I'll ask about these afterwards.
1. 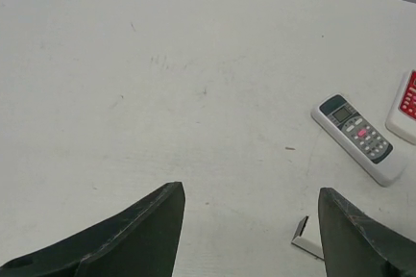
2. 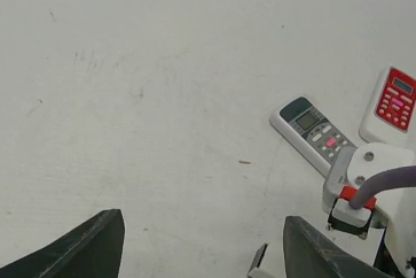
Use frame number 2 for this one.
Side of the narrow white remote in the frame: right.
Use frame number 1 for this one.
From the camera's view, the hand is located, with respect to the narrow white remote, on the left.
